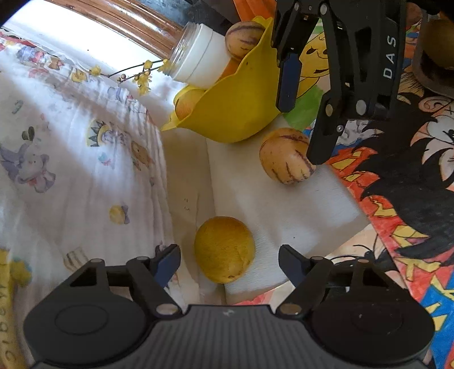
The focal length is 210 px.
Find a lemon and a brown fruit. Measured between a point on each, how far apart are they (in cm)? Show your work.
Lemon: pixel (224, 246), depth ≈ 16.6 cm
Brown fruit: pixel (284, 162), depth ≈ 16.5 cm
Offset across the image ≈ 8.3 cm
Depth offset = 16.6 − 16.5 = 0.1 cm
Total distance = √(offset across the image² + depth offset²) = √(8.3² + 0.1²) = 8.3 cm
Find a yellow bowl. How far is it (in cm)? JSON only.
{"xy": [238, 105], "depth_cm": 21.2}
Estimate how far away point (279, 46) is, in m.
0.134
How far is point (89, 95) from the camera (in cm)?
18.4
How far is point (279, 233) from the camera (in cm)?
17.9
